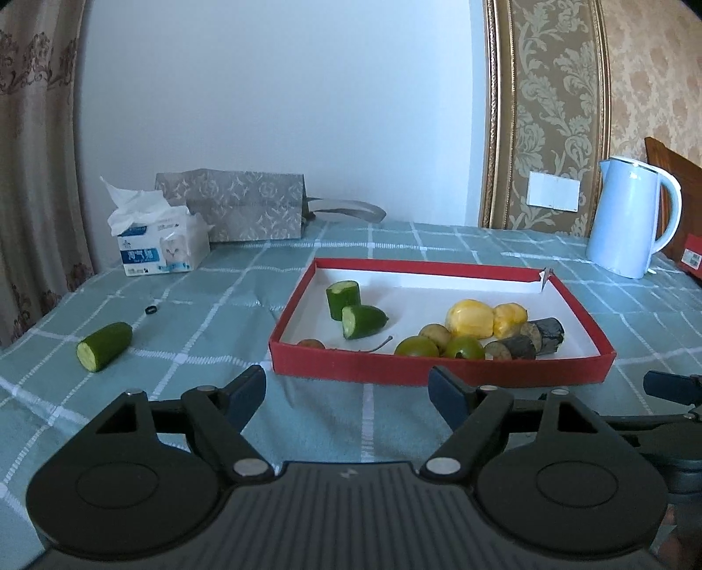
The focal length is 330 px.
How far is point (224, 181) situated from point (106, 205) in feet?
2.172

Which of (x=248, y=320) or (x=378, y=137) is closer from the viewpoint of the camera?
(x=248, y=320)

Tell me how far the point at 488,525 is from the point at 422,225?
0.672m

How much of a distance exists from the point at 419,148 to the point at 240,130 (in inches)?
18.56

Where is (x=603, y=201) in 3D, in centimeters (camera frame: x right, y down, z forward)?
(51.4, -18.5, 49.8)

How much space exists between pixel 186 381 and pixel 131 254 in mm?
298

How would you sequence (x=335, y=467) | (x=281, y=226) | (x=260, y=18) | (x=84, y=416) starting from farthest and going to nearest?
(x=260, y=18)
(x=281, y=226)
(x=84, y=416)
(x=335, y=467)

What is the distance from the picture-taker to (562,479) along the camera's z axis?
48 millimetres

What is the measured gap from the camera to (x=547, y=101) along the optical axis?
2.013 ft

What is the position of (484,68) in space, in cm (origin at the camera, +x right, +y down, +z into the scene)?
(32.7, -54.1, 60.7)

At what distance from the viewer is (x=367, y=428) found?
0.710 ft

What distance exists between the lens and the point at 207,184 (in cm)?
52.7

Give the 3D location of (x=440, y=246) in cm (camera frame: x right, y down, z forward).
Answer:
(16.0, -8.0, 55.5)

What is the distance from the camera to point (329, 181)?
0.820 meters

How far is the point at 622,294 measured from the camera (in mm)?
404

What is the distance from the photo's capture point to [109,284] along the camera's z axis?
41.3 centimetres

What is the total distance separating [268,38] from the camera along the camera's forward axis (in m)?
0.649

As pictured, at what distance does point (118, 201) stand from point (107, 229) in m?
0.658

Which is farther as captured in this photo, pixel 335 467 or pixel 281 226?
pixel 281 226

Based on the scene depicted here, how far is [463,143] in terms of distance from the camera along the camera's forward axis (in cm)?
76.2

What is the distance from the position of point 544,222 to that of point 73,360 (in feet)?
3.242

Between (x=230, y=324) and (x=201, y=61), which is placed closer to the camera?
(x=230, y=324)

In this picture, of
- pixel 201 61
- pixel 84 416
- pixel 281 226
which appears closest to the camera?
pixel 84 416
